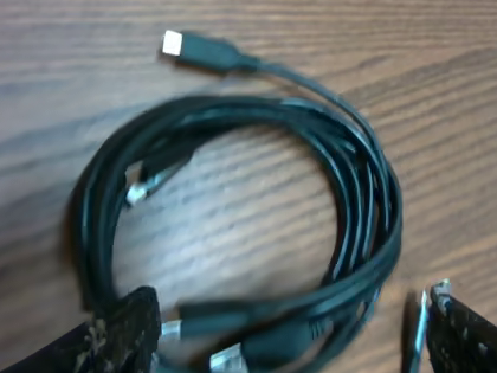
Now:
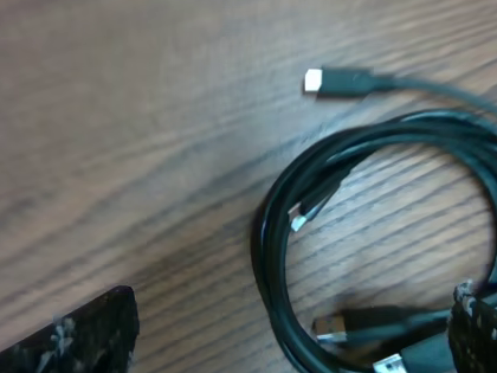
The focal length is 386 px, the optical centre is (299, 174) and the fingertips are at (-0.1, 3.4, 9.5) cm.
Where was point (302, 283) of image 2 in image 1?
[131, 270]
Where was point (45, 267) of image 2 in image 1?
out of view
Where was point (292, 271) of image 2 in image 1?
[121, 255]
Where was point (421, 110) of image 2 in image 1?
[283, 98]
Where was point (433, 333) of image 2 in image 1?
[279, 324]
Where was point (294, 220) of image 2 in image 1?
[131, 188]
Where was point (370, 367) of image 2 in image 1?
[206, 367]
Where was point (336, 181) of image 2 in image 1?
[188, 151]
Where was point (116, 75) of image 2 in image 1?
out of view
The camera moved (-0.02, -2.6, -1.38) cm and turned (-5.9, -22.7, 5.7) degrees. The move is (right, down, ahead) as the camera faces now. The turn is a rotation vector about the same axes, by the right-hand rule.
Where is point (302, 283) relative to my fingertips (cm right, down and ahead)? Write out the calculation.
Same point in image 1: (131, 270)
Lens distortion: small
With the camera's turn undone = (131, 270) rotated by (5.9, 22.7, -5.7) degrees = (302, 230)
Shift in y = 230 - 283 = -53 px
Pixels from centre = 230 - 174 = 56 px
Depth = (focal length * move down - pixels from centre * move ahead) / shift = (386 * (-2.6) - 56 * (-1.38)) / (-53) = (-1003.6 - (-77.28)) / (-53) = -926.32 / (-53) = 17.5 cm
Right of the camera = (x - centre x) * depth / focal length = (302 - 299) * 17.5 / 386 = 0.1 cm
Down from the camera = (y - centre y) * depth / focal length = (283 - 174) * 17.5 / 386 = 4.9 cm
From the fingertips = (right, down, depth) - fingertips = (0.1, 4.9, 17.5) - (-0.1, 3.4, 9.5) = (0.2, 1.5, 8.0) cm
Would the fingertips close on that exact spot? no
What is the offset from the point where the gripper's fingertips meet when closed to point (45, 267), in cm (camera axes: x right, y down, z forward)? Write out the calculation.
Same point in image 1: out of view, so can't triangulate
Estimated depth ≈ 17.1 cm
Right of the camera = (x - centre x) * depth / focal length = (45 - 299) * 17.1 / 386 = -11.3 cm
Down from the camera = (y - centre y) * depth / focal length = (267 - 174) * 17.1 / 386 = 4.1 cm
From the fingertips = (right, down, depth) - fingertips = (-11.3, 4.1, 17.1) - (-0.1, 3.4, 9.5) = (-11.2, 0.7, 7.6) cm
Would the fingertips close on that exact spot? no
